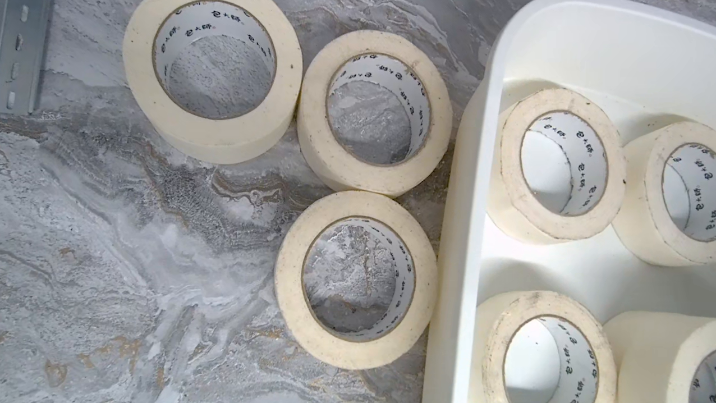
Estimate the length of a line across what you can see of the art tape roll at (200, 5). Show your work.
Real span ≈ 11.3 cm
Edges: (147, 116), (284, 15)
Span in pixels = √((284 - 147)² + (116 - 15)²) = 170 px
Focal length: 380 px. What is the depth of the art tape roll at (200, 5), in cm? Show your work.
Distance = focal length × real span / span in pixels = 380 × 11.3 / 170 = 25.3 cm
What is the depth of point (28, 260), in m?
0.248
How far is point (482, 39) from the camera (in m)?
0.338
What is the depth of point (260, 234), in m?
0.281
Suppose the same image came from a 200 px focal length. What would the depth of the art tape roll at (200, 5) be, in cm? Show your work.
Distance = focal length × real span / span in pixels = 200 × 11.3 / 170 = 13.3 cm
